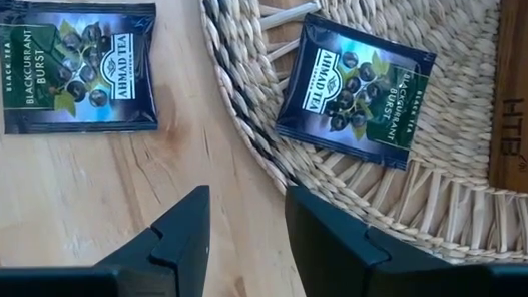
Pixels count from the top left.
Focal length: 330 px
Measured horizontally, which side edge of the photo is a longer distance from the wicker basket at pixel x=422, y=2: left or right?
Answer:
left
Dragging the dark tea packet at pixel x=349, y=112 to the left in the image: away from the centre or toward the centre?
Answer:
toward the centre
Should someone behind the camera, looking the same way, grab the wicker basket at pixel x=422, y=2 with their right or left hand to avoid reaching across their body?
Answer:
right
